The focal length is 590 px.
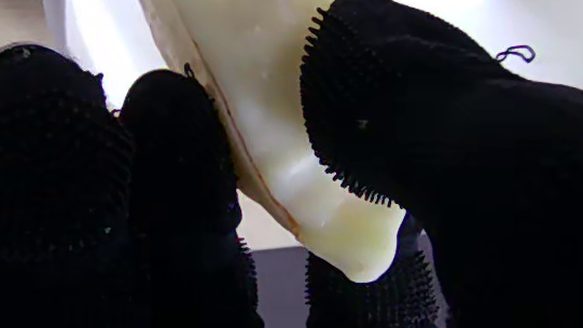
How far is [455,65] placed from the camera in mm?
75

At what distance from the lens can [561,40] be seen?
189 mm

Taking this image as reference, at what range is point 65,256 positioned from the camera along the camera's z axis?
0.09m

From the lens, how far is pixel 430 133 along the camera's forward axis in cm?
7.3

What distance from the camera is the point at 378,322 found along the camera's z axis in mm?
125

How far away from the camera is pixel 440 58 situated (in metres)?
0.08

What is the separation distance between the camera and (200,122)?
0.11 metres

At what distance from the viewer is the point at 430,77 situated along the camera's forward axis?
0.08 meters

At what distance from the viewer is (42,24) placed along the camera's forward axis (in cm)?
18.1
